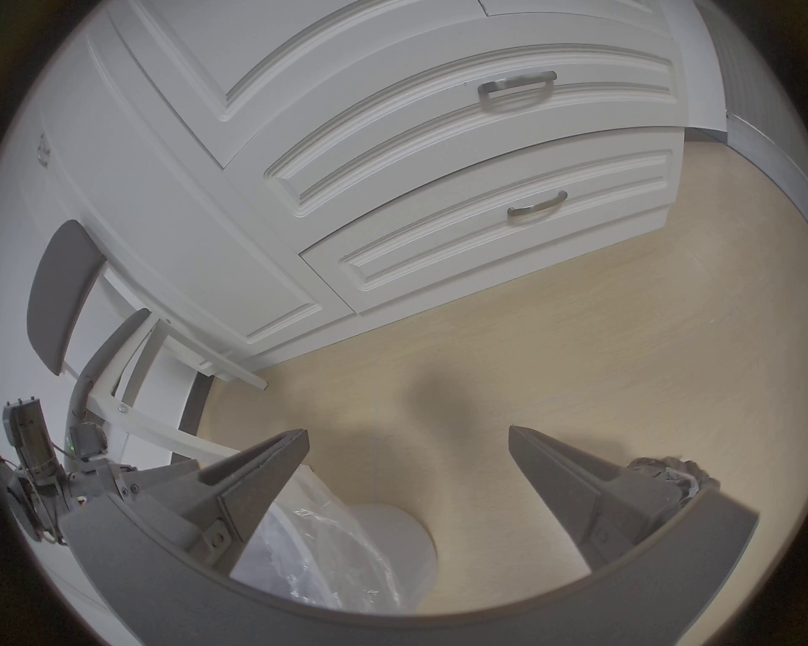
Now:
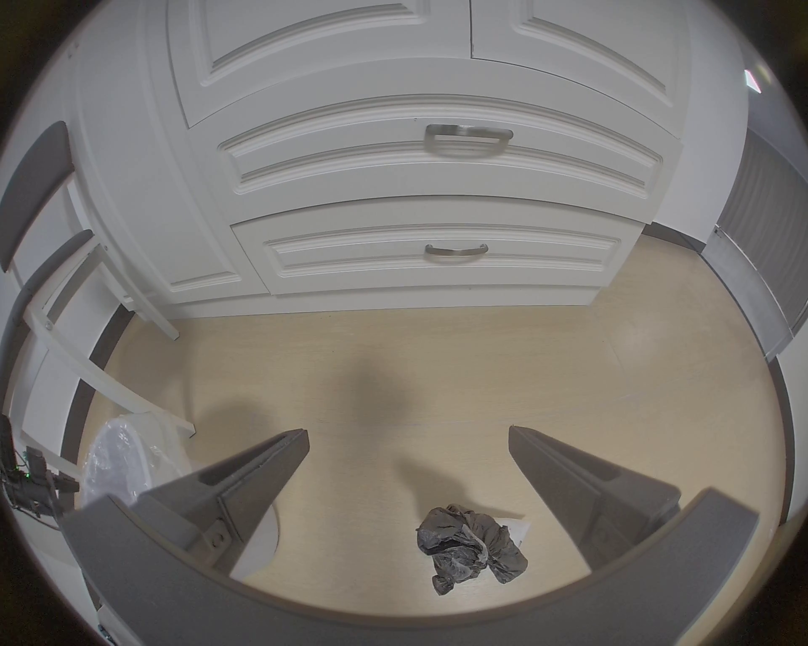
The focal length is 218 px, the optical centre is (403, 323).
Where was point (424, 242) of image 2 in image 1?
[504, 207]
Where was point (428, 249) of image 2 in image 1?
[510, 212]
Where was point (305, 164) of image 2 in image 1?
[365, 162]
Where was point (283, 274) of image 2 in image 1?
[365, 288]
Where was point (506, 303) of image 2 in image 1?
[592, 248]
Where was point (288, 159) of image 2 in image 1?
[346, 162]
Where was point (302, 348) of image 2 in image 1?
[405, 357]
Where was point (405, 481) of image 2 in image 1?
hidden
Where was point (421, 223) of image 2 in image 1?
[497, 187]
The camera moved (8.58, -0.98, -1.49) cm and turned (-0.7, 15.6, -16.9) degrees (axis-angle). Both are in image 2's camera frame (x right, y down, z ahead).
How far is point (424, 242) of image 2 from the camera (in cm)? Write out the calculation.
Match in image 1: (504, 207)
Lens distortion: too large to triangulate
Depth by eye ≈ 35.3 cm
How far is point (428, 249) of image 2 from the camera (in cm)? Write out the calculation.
Match in image 1: (510, 212)
Lens distortion: too large to triangulate
Depth by eye ≈ 35.5 cm
